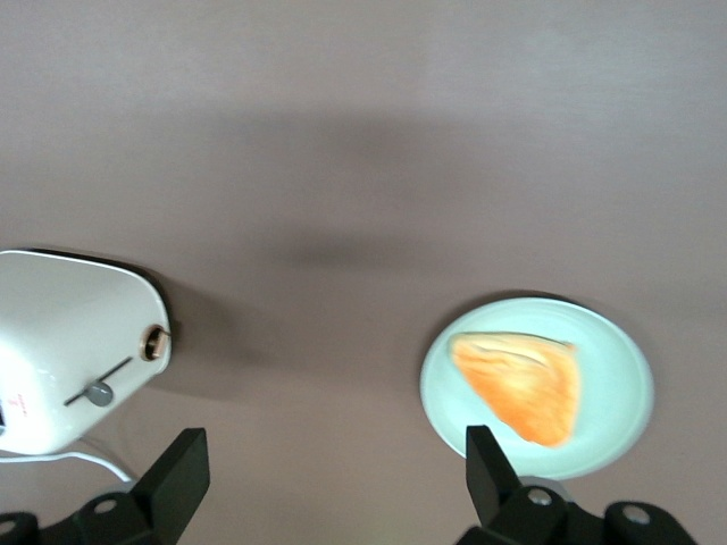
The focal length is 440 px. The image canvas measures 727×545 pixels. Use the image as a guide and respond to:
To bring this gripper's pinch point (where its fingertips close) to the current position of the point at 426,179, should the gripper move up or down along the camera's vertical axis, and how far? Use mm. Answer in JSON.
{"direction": "up", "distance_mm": 135}

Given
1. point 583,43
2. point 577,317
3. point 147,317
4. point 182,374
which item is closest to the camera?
point 583,43

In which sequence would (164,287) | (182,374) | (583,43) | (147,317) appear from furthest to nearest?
(182,374)
(164,287)
(147,317)
(583,43)

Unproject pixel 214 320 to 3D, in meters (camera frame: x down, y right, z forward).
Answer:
(0.053, -0.172, 0.486)

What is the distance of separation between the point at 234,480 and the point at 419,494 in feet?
0.798

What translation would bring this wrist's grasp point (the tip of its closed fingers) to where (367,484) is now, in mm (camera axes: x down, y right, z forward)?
(199, 8, 365)

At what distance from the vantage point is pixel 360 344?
1.492 feet

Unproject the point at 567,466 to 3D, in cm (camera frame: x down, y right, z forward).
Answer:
(19.3, 19.9, 43.3)

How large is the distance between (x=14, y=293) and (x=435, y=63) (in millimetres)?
427

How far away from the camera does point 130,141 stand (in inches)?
17.00

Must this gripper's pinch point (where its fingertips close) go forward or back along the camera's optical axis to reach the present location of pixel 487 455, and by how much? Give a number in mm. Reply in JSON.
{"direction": "back", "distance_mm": 39}

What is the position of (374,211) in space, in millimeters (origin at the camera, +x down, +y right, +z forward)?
(-57, 5, 402)

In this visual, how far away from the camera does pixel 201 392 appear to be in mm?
528

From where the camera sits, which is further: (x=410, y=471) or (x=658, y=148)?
(x=410, y=471)

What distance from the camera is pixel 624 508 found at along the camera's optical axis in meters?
0.091

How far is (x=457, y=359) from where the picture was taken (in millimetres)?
405

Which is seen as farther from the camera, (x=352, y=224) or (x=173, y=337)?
(x=173, y=337)

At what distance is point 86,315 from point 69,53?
0.250m

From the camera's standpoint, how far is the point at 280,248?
43.6 centimetres

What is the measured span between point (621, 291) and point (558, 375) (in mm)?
92

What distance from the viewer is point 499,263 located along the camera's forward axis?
0.394 m

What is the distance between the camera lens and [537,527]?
3.33 inches

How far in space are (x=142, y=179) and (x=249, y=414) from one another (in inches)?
11.45

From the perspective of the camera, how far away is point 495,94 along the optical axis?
34.8 cm

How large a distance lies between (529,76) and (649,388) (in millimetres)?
302

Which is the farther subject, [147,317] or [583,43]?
[147,317]

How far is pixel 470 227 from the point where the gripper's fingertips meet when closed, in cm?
27.1
